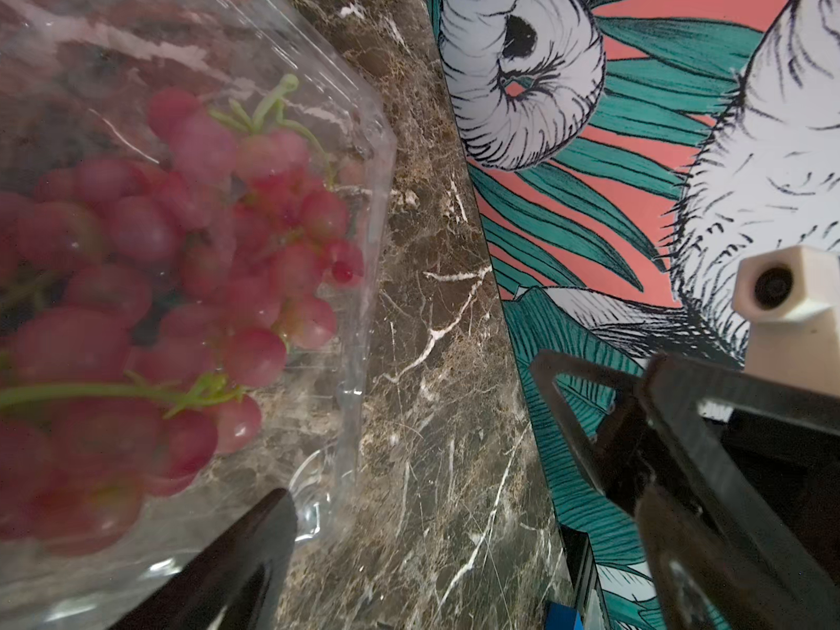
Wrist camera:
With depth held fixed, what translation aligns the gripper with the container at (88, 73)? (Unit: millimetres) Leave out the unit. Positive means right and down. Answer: [-139, -101]
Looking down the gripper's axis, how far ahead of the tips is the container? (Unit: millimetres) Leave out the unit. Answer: 92
